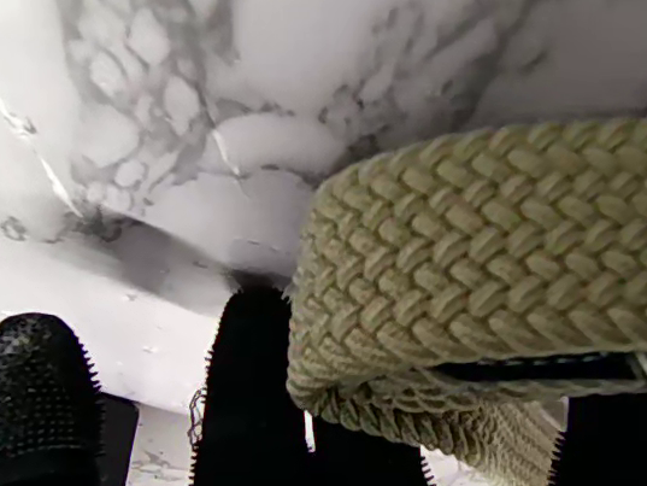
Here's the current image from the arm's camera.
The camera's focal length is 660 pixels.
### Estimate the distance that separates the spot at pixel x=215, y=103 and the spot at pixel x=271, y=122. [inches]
0.3 inches

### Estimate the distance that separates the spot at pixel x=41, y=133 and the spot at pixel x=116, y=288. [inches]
1.9 inches

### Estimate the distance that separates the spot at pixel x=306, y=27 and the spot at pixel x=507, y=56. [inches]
1.1 inches

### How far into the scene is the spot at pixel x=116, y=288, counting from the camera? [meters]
0.151 meters

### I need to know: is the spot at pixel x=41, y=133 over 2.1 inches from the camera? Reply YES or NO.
YES

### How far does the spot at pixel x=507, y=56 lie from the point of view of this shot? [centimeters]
9.2 centimeters

